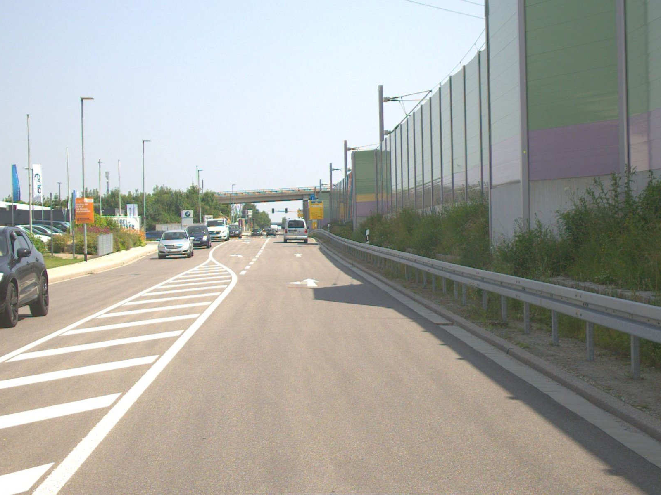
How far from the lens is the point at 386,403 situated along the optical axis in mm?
12029

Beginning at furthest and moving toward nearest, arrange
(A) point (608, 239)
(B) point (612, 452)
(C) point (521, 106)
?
(C) point (521, 106) > (A) point (608, 239) > (B) point (612, 452)

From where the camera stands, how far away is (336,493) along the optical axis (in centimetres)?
802

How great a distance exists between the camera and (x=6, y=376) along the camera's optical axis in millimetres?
14710

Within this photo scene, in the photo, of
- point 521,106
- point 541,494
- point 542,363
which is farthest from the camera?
point 521,106

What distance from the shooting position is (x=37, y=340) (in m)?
19.4

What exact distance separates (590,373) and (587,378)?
439mm

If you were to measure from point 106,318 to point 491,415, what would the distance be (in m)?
13.3

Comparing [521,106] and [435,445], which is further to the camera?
[521,106]

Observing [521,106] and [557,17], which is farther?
[521,106]

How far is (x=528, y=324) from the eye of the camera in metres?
20.2

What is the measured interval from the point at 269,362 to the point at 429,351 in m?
2.45

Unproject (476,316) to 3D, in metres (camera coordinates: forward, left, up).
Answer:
(23.17, -2.38, -1.12)

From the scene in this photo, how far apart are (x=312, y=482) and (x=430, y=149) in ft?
193

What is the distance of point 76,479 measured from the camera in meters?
8.52

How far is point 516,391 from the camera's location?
1303 cm

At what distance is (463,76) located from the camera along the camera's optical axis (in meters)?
51.6

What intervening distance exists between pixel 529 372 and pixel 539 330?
442 cm

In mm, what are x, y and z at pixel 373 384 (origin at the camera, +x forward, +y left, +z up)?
(13677, -418, -1313)

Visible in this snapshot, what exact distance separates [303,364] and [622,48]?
13.2 metres

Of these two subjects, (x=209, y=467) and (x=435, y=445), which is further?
(x=435, y=445)

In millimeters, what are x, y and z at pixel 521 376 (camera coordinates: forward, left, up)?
(14323, -1939, -1303)

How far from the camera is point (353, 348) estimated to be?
17399 millimetres
